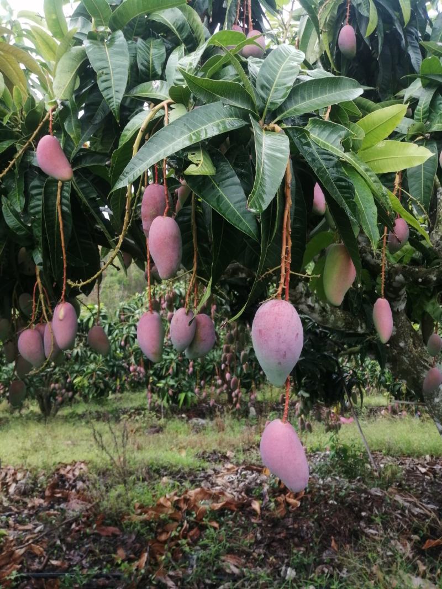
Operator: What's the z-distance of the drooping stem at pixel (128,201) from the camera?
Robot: ~39.9 inches.
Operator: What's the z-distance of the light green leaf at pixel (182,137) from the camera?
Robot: ~35.2 inches.
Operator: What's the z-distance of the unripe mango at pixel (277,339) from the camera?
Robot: ~35.0 inches.
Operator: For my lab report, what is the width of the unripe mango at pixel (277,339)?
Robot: ~2.7 inches.
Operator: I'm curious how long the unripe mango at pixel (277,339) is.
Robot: ~4.5 inches.
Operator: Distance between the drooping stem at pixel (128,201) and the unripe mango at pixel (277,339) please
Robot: ~12.5 inches.
